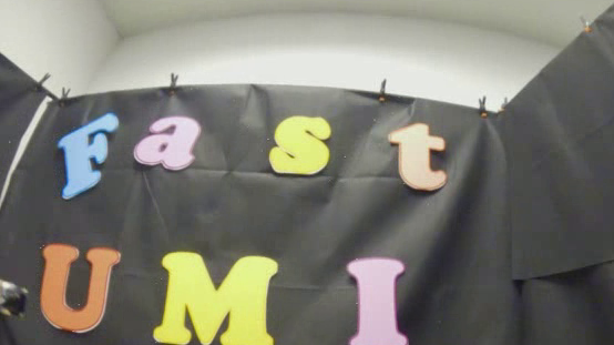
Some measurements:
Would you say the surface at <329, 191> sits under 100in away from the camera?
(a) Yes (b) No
(a) Yes
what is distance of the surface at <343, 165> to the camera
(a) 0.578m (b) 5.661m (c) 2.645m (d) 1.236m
(d) 1.236m
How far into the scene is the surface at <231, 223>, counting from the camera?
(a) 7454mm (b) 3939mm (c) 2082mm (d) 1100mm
(d) 1100mm
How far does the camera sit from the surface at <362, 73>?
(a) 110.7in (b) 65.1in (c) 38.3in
(b) 65.1in
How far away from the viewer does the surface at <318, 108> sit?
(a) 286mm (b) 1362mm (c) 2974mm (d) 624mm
(b) 1362mm
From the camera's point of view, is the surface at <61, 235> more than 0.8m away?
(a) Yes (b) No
(a) Yes
